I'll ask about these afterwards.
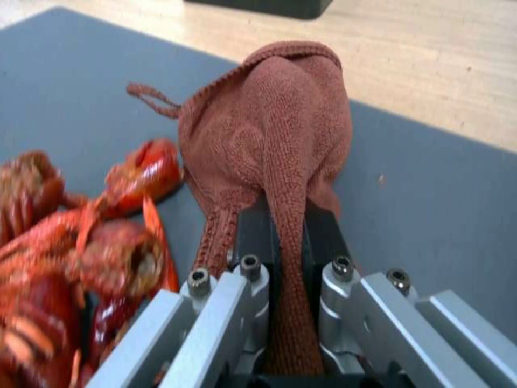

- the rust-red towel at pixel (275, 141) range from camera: 12.4 cm
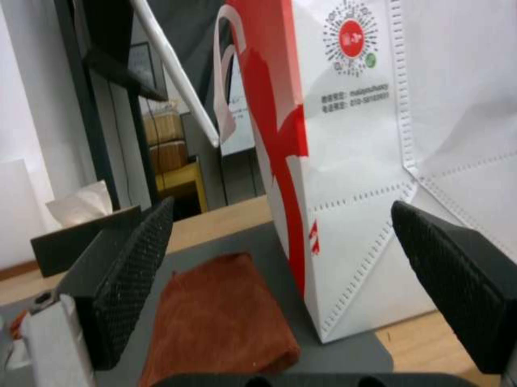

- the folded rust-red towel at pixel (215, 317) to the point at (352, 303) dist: 14.0 cm
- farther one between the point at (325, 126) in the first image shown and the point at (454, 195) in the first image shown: the point at (454, 195) in the first image shown
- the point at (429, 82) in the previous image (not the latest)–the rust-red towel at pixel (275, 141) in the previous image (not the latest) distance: 19.8 cm
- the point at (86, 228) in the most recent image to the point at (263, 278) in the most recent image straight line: 51.9 cm
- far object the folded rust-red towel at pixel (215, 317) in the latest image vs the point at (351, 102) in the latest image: the folded rust-red towel at pixel (215, 317) in the latest image
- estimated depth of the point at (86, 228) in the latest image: 64.0 cm
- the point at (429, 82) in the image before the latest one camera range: 24.0 cm
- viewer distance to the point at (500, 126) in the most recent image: 22.1 cm
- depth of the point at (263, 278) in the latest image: 34.4 cm
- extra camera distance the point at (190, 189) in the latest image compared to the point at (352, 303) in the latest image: 213.8 cm
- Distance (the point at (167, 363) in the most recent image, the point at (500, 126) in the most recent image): 32.3 cm
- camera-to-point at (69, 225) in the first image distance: 13.2 cm
